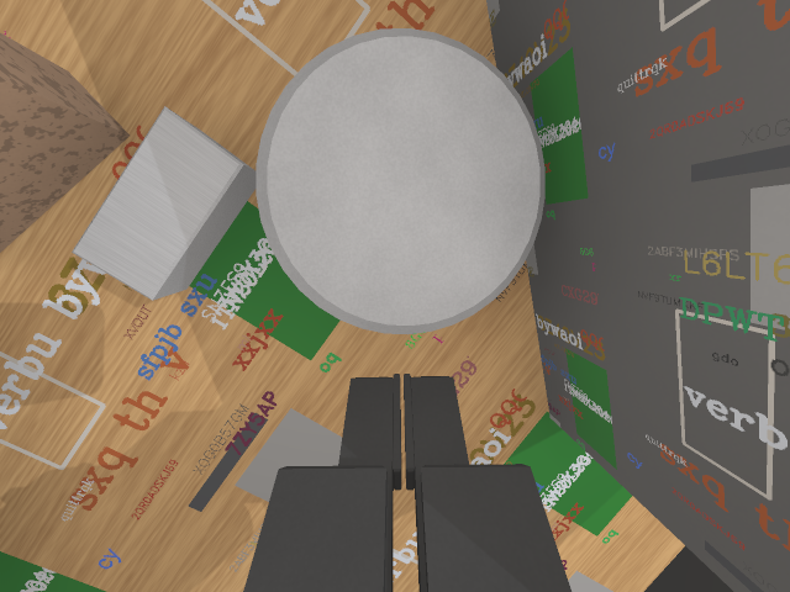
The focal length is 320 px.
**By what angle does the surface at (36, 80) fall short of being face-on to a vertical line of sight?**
90°

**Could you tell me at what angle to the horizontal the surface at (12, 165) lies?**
90°

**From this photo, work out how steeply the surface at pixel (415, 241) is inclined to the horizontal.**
0°

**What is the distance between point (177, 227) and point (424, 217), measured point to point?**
7.3 centimetres

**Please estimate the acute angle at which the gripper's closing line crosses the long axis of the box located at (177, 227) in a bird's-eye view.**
52°

